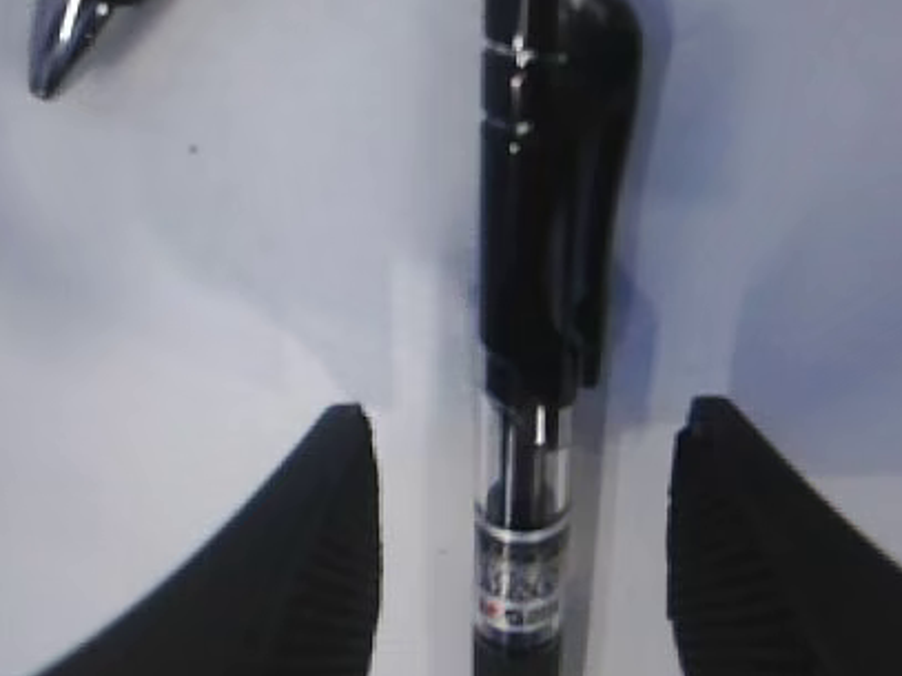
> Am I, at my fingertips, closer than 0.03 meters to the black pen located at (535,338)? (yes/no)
yes
